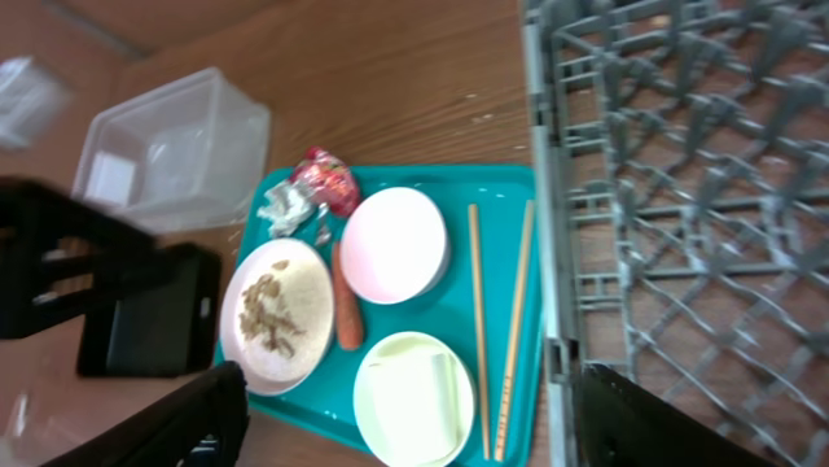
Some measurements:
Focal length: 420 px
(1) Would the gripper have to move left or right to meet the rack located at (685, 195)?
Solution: Right
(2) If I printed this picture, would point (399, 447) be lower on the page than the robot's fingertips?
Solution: Yes
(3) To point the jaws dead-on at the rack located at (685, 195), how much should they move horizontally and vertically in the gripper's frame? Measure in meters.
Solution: Right by 0.225 meters, down by 0.044 meters
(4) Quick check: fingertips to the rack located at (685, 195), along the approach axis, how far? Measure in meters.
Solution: ~0.255 meters
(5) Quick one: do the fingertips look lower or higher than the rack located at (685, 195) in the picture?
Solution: Lower
